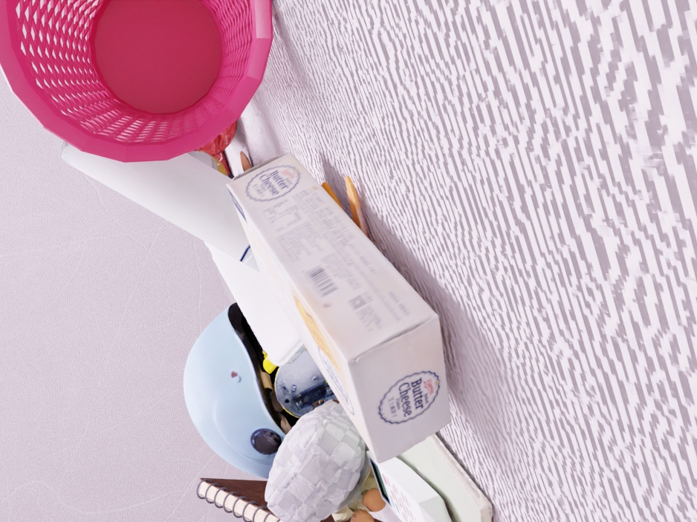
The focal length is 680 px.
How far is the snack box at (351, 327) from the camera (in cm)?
46.3
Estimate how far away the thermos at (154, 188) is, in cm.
64.7
